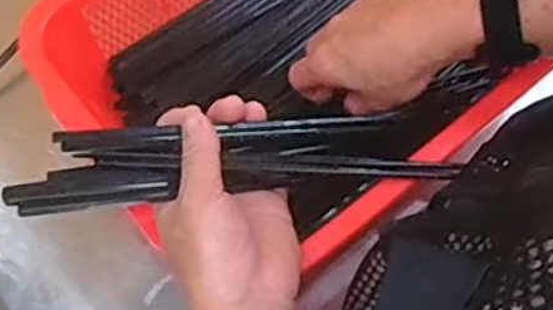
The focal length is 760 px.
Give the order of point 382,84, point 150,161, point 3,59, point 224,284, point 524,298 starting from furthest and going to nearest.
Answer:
point 3,59
point 382,84
point 150,161
point 224,284
point 524,298

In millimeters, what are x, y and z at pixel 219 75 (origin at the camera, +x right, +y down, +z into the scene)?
(-45, -63, 606)

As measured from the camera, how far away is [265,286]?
1.318ft

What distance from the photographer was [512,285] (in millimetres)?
234

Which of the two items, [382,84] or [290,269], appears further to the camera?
[382,84]

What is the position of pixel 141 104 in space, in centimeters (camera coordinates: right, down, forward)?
(-10.3, -3.8, 58.2)

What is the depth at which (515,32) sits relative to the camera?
427mm

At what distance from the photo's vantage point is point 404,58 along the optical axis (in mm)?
465

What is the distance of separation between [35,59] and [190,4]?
14.4cm

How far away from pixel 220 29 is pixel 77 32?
110 millimetres

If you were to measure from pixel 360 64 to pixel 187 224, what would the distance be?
0.161 meters

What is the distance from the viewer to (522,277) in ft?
0.762

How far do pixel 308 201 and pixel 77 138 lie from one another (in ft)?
0.707

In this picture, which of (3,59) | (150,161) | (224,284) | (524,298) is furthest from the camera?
(3,59)

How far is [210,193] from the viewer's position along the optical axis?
0.411 m

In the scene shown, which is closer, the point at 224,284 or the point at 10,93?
the point at 224,284

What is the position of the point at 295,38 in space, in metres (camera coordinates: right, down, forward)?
(0.016, -0.096, 0.623)

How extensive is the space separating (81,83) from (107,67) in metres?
0.026

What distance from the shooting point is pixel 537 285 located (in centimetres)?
22.2

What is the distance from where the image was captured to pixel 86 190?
415 mm

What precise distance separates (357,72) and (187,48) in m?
0.168

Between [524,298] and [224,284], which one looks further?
[224,284]

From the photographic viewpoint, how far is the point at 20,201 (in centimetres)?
39.9
